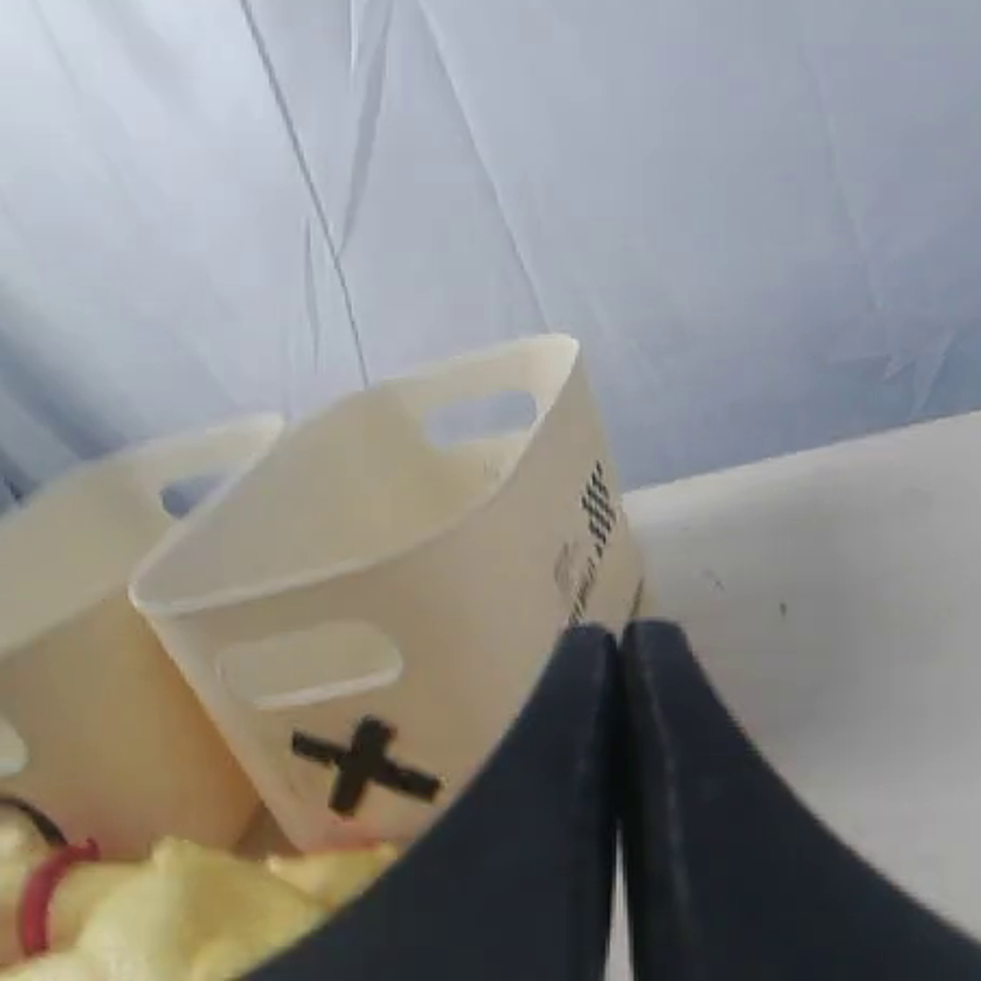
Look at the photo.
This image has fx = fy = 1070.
<question>How far do the arm's fingertips sit from the long-necked rubber chicken @ (22,910)?
A) 71.0 cm
B) 24.4 cm
C) 41.6 cm</question>
<answer>C)</answer>
